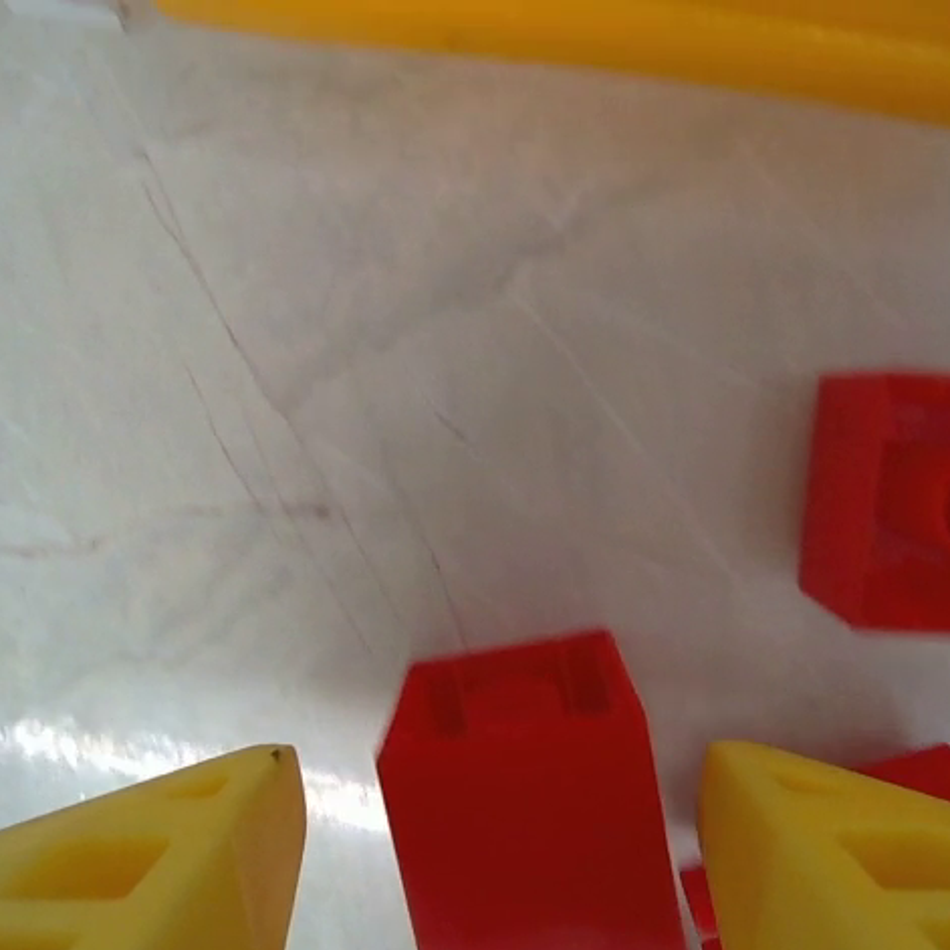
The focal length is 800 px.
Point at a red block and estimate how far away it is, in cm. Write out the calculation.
Pixel: (527, 838)
Endpoints: (396, 851), (660, 795)
Apparent size = √((660 - 396)² + (851 - 795)²) = 270 px
Actual size ≈ 3.1 cm
Distance from the camera = focal length · actual size / apparent size = 800 · 3.1 / 270 = 9.2 cm
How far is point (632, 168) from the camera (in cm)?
11.2
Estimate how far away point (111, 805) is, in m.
0.074
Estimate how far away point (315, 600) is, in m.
0.121
